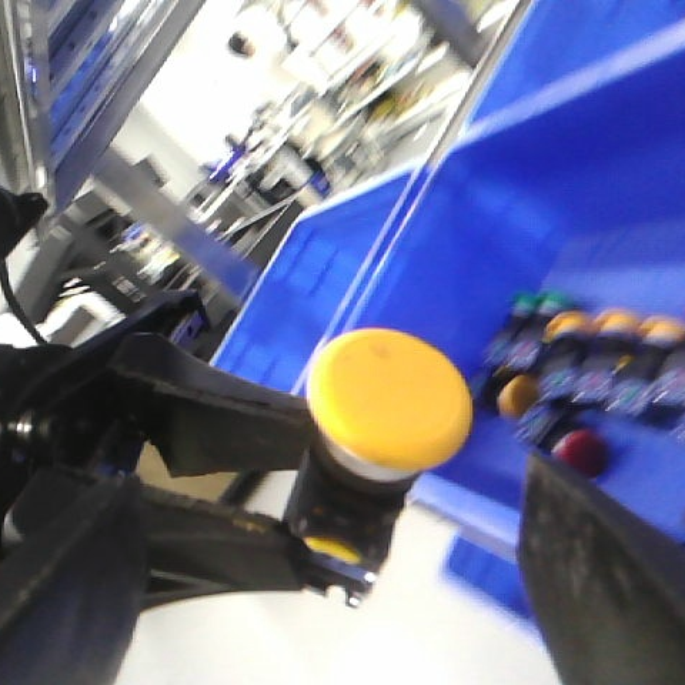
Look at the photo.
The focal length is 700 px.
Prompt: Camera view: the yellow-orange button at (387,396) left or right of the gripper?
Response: right

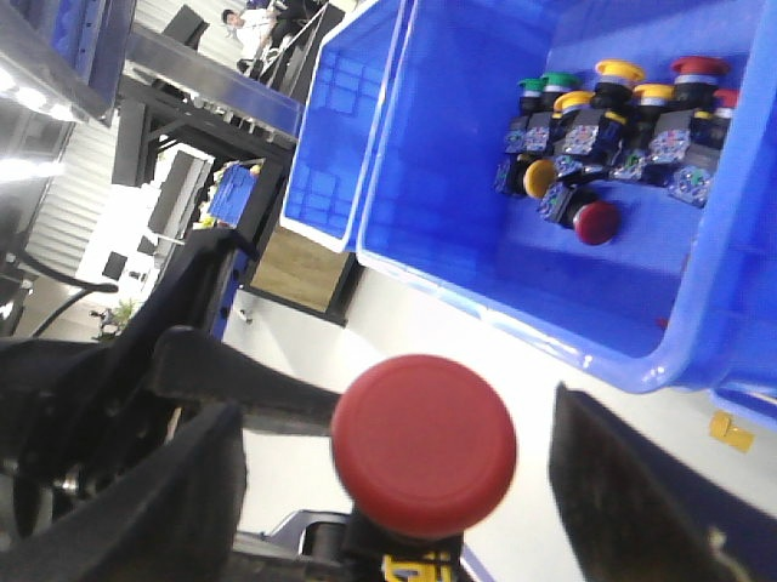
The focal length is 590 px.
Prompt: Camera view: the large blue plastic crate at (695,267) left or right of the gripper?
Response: right

